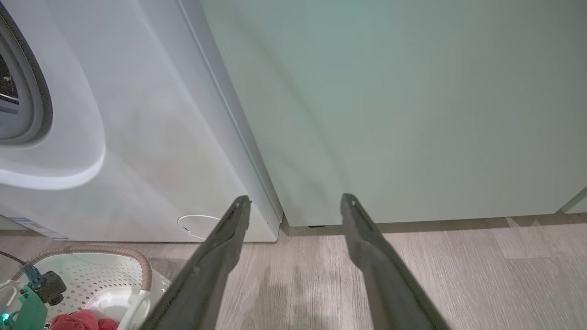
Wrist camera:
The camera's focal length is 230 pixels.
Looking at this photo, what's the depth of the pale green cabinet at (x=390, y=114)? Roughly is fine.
204 mm
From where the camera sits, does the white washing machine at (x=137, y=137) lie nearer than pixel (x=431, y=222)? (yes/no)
yes
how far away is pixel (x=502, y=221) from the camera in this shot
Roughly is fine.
414 mm
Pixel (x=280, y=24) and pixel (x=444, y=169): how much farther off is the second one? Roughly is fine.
106 mm
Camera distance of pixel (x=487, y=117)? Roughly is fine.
201 mm
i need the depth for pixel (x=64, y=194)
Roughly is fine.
349 mm
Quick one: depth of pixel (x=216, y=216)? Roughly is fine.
366 mm
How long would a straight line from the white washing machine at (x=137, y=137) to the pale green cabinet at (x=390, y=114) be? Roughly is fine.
257 mm
